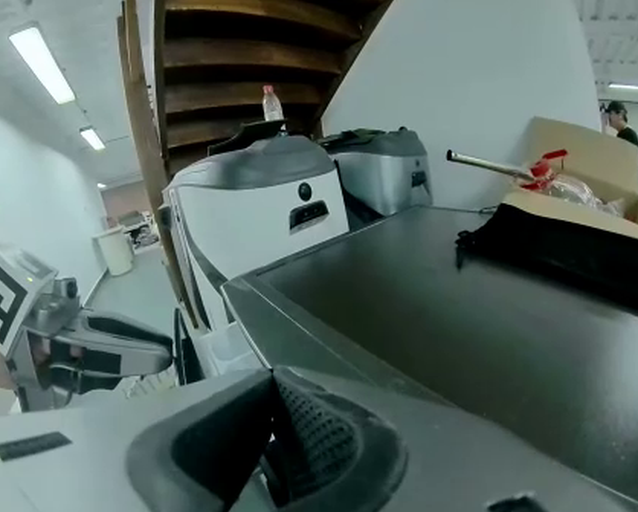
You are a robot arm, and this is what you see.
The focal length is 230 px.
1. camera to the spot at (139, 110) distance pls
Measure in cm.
I'd estimate 101.2 cm.
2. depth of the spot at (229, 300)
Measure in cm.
The spot at (229, 300) sits about 26.3 cm away.
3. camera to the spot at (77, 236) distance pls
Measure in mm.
Somewhere near 2251 mm.
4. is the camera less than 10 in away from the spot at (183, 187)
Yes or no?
no
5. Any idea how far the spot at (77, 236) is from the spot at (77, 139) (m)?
They're about 1.702 m apart.
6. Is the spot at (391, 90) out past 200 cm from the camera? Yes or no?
no
